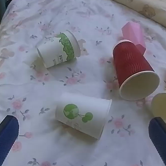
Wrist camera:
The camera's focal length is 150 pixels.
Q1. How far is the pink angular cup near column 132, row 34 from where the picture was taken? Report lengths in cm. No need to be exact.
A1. 41 cm from the camera.

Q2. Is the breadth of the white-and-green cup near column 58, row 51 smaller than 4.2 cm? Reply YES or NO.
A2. NO

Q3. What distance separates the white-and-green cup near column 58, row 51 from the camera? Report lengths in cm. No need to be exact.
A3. Somewhere near 32 cm.

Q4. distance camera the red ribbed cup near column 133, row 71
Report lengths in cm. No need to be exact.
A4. Its depth is about 27 cm.

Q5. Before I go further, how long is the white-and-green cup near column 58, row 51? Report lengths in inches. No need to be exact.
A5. Probably 3 in.

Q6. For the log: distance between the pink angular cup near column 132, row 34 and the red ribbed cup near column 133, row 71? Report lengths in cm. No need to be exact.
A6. It's about 18 cm.

